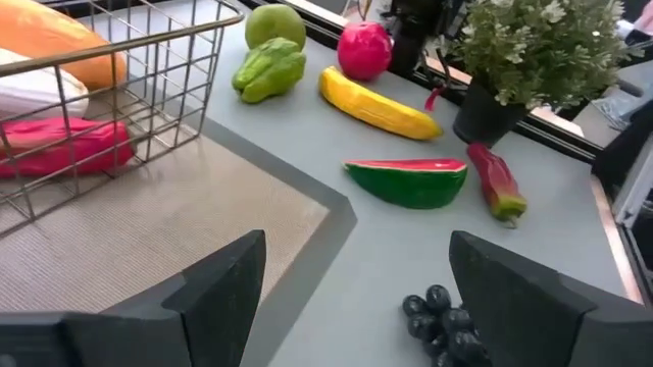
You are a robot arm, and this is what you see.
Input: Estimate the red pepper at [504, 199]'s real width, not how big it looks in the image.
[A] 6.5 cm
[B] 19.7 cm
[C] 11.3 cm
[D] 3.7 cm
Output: D
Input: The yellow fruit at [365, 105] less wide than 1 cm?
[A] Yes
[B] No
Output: B
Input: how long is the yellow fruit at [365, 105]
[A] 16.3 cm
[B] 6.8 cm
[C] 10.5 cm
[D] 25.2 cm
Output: A
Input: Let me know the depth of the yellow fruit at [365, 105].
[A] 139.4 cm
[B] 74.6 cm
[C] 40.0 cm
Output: C
